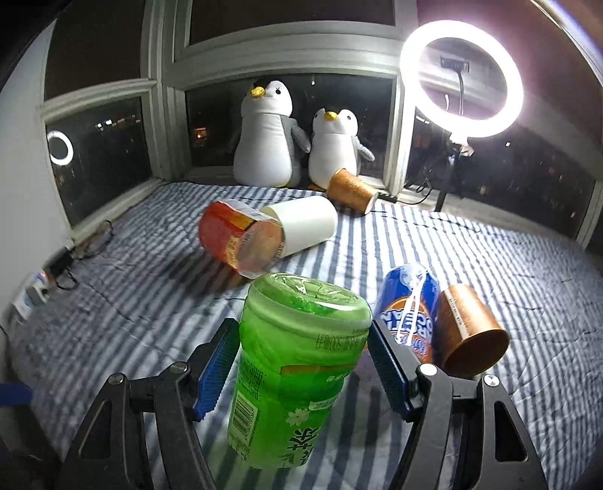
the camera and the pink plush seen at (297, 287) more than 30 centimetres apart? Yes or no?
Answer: no pink plush visible
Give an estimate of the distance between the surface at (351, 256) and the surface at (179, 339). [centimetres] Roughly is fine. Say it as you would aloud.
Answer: twenty-five centimetres
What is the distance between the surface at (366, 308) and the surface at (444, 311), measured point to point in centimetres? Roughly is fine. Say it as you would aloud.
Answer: sixteen centimetres
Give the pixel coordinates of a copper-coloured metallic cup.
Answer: (471, 331)
